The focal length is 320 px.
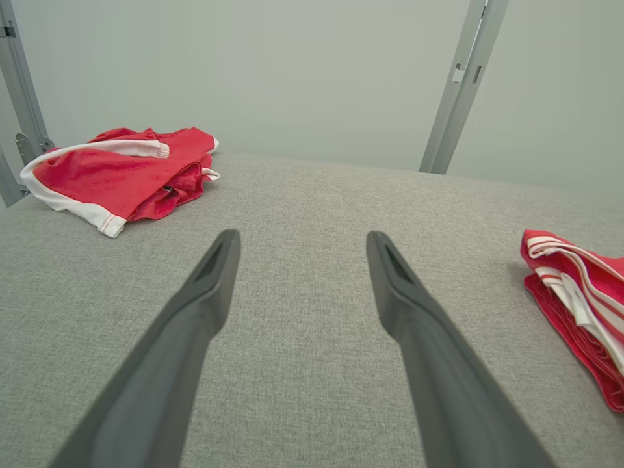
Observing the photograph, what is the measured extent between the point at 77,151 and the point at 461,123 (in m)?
0.76

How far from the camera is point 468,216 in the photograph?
376 millimetres

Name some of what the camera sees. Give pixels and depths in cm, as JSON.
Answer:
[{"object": "jersey", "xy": [621, 311], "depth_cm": 22.8}]

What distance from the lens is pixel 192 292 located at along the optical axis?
7.9 centimetres

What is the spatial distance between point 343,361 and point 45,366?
0.616 feet

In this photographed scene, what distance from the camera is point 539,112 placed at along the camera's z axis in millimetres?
727

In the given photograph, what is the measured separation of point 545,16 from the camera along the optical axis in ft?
2.04

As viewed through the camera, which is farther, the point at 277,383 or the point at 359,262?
the point at 359,262

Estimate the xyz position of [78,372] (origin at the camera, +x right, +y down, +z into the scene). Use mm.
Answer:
(-142, 85, 183)

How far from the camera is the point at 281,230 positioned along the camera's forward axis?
312mm

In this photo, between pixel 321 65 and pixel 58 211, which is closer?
pixel 58 211

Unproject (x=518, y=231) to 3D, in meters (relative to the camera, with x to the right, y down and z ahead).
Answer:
(0.227, -0.003, 0.359)

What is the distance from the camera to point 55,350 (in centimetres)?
19.1

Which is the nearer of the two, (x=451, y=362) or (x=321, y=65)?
(x=451, y=362)

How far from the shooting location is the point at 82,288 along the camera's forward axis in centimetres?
23.0

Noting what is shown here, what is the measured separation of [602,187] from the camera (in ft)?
2.69

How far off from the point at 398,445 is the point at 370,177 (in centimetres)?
33.7

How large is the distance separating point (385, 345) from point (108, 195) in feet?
0.95
